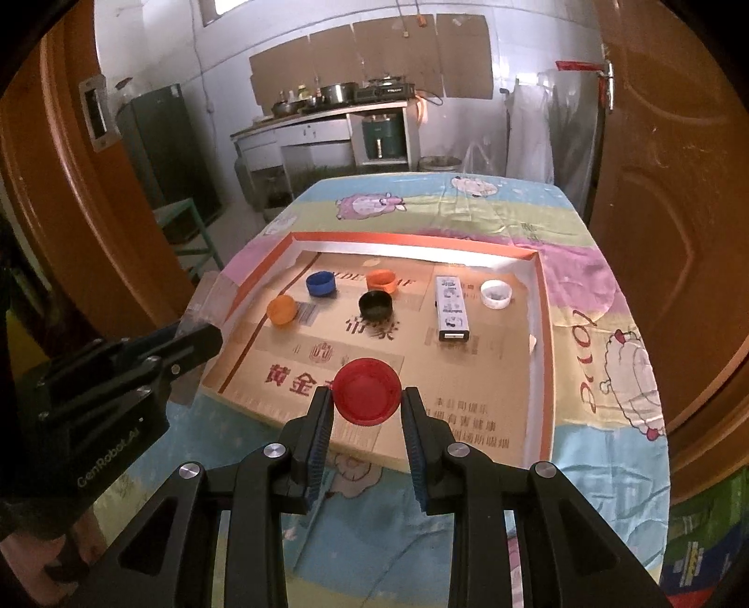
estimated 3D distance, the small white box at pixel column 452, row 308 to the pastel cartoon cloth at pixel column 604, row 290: 20 cm
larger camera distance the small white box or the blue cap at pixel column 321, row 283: the blue cap
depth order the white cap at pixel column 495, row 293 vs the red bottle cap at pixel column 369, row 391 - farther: the white cap
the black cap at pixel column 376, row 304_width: 3 cm
